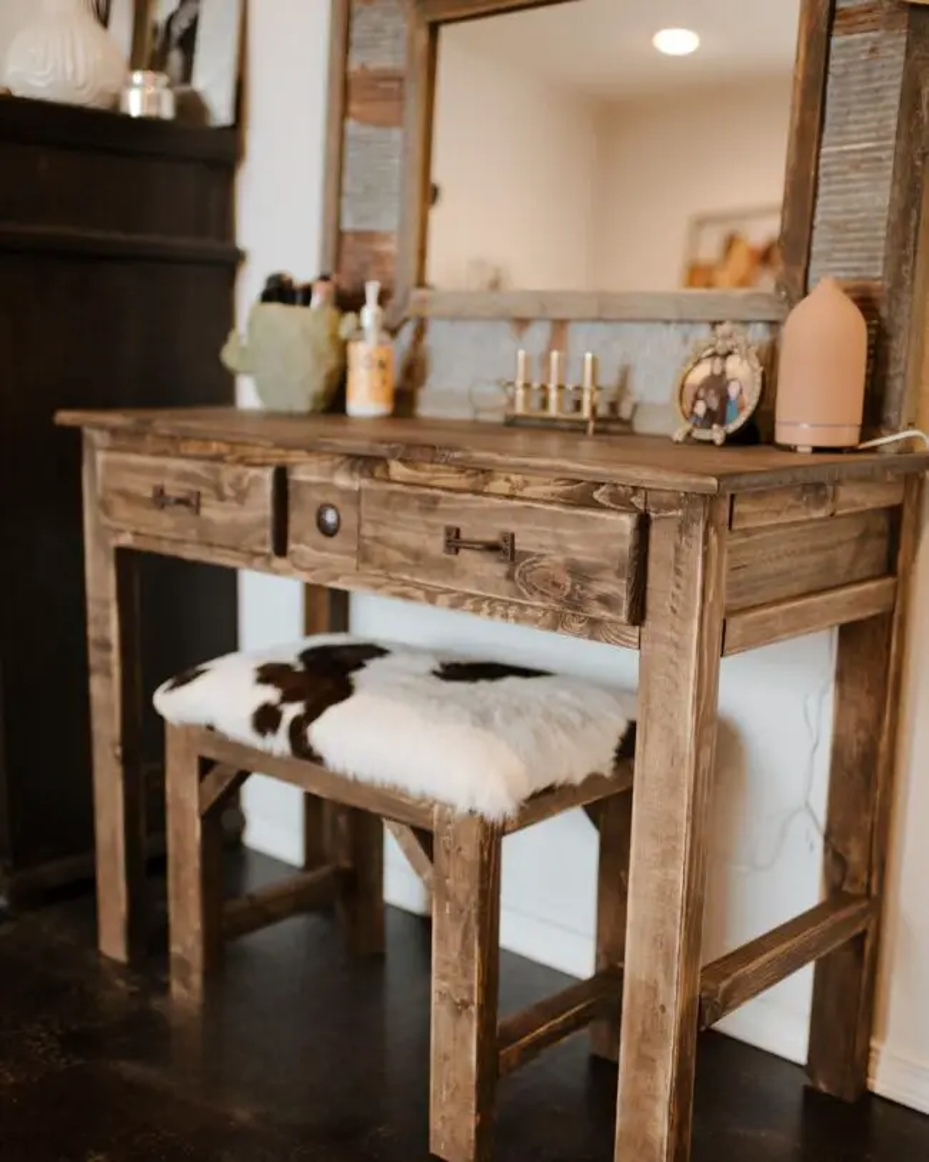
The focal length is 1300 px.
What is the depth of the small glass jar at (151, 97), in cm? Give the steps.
Endpoints: (120, 94), (175, 94)
Actual size ≈ 9.1 cm
Size in the image = 175 - 120 = 55 px
Depth = focal length × actual size / size in the image = 1300 × 9.1 / 55 = 215.1 cm
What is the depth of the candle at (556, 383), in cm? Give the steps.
Endpoints: (556, 349), (554, 416)
Actual size ≈ 9.2 cm
Size in the image = √((556 - 554)² + (416 - 349)²) = 67 px
Depth = focal length × actual size / size in the image = 1300 × 9.2 / 67 = 178.5 cm
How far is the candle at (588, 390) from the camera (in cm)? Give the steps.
Endpoints: (589, 351), (588, 420)
Actual size ≈ 9.3 cm
Size in the image = √((589 - 588)² + (420 - 351)²) = 69 px
Depth = focal length × actual size / size in the image = 1300 × 9.3 / 69 = 175.2 cm
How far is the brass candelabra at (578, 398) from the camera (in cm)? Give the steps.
Endpoints: (505, 399), (634, 406)
Actual size ≈ 17.8 cm
Size in the image = √((634 - 505)² + (406 - 399)²) = 129 px
Depth = focal length × actual size / size in the image = 1300 × 17.8 / 129 = 179.4 cm
